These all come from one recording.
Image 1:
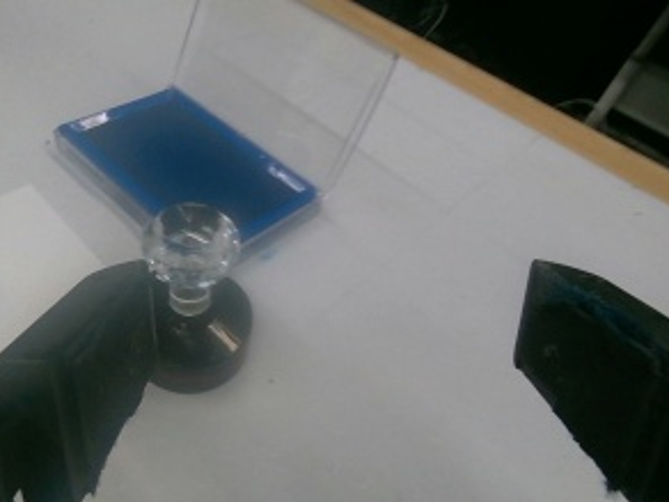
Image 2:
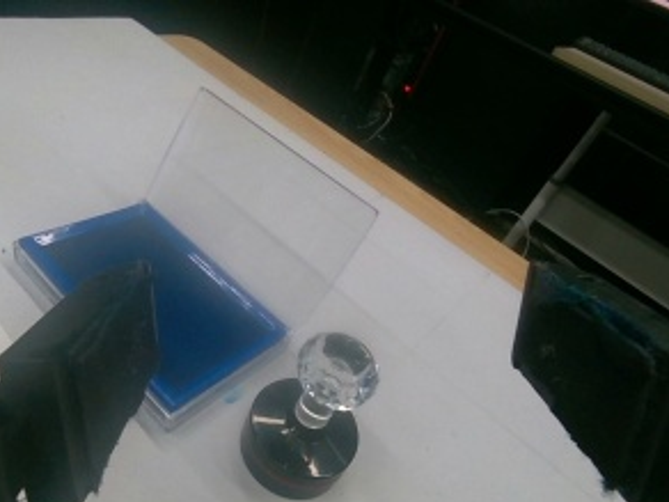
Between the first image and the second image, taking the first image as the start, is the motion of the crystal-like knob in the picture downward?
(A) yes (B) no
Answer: (A) yes
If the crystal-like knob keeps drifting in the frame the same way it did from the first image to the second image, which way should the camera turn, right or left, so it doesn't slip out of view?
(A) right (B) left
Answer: (A) right
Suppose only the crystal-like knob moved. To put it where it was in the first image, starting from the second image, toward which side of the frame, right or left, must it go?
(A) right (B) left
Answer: (B) left
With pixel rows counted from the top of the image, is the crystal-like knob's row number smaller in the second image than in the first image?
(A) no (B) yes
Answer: (A) no
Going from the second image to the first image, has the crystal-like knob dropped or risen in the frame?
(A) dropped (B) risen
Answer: (B) risen
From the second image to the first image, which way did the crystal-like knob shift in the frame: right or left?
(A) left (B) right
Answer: (A) left
